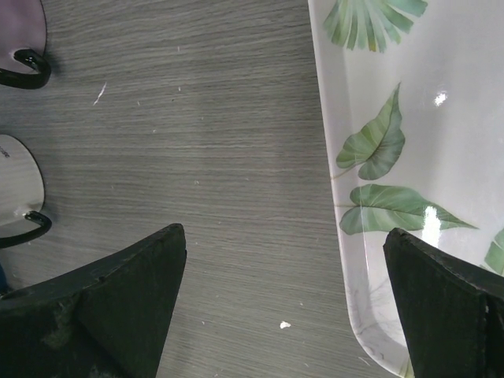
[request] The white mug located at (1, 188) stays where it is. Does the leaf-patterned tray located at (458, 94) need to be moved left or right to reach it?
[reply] Left.
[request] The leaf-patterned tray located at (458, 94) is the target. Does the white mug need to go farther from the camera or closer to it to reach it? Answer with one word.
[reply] Closer.
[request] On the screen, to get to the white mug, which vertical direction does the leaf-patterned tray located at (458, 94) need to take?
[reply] Down.
